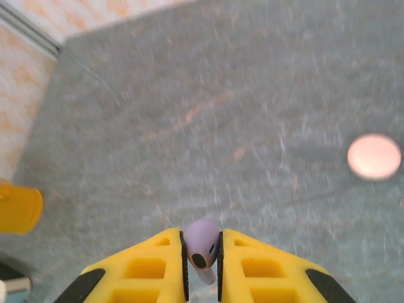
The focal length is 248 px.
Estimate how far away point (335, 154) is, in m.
0.300
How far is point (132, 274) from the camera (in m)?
0.069
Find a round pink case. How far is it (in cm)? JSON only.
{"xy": [374, 157], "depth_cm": 26.3}
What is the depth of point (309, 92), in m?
0.340
